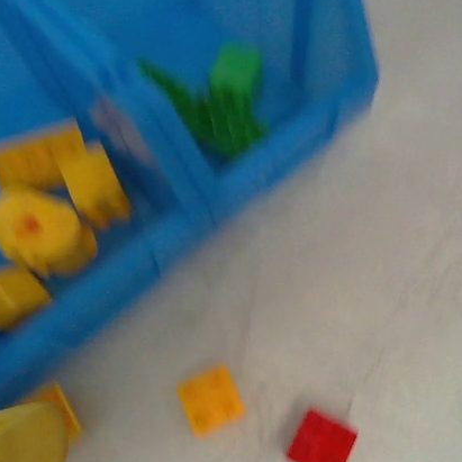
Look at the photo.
Taking min over x of the image's centre point and the red brick @ (x=320, y=445), which would be picked, the object or the centre? the centre
Project the centers of the orange brick @ (x=208, y=399) and the red brick @ (x=320, y=445) onto the image's horizontal axis. Which end of the resulting interval, left or right, comes from the orange brick @ (x=208, y=399)? left
